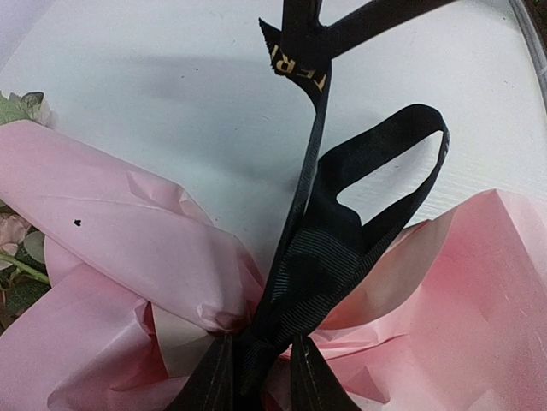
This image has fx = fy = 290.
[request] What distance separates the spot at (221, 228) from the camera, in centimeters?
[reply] 17.4
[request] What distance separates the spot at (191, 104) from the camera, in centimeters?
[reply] 20.7
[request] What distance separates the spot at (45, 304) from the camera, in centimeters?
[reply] 7.8
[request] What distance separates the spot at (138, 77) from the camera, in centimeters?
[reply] 22.6
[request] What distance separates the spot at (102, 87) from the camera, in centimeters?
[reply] 23.0
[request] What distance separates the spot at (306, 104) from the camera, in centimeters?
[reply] 19.4
